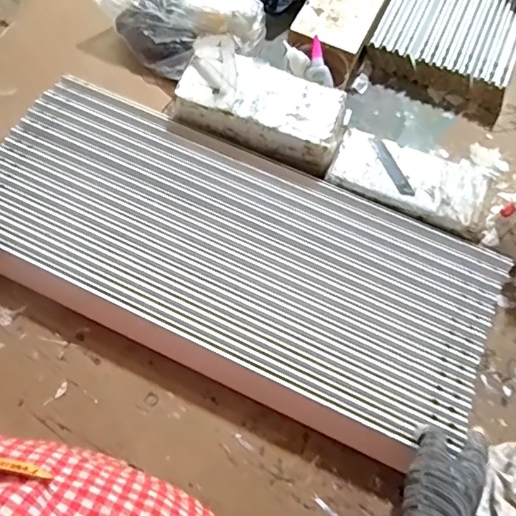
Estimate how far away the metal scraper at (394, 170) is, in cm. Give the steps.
Endpoints: (373, 137), (410, 196)
Real size ≈ 9.2 cm
Size in pixels = √((410 - 373)² + (196 - 137)²) = 70 px
Focal length ≈ 510 px
Distance = focal length × real size / size in pixels = 510 × 9.2 / 70 = 67.0 cm
